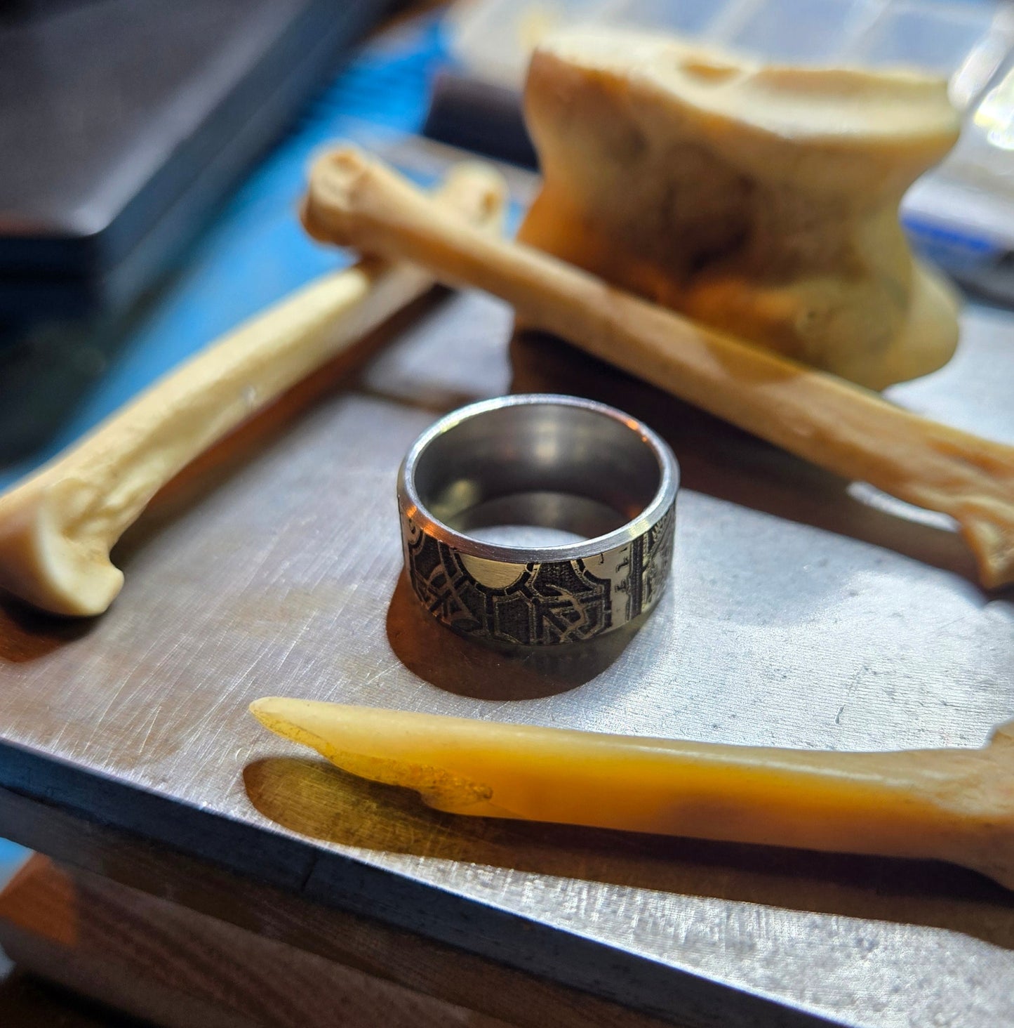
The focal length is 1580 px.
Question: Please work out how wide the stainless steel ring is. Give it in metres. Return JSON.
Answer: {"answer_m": 0.023}

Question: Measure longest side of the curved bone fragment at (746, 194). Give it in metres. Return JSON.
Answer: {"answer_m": 0.043}

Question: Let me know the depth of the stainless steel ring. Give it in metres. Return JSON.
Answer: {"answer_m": 0.141}

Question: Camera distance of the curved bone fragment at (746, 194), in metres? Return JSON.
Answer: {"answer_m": 0.142}

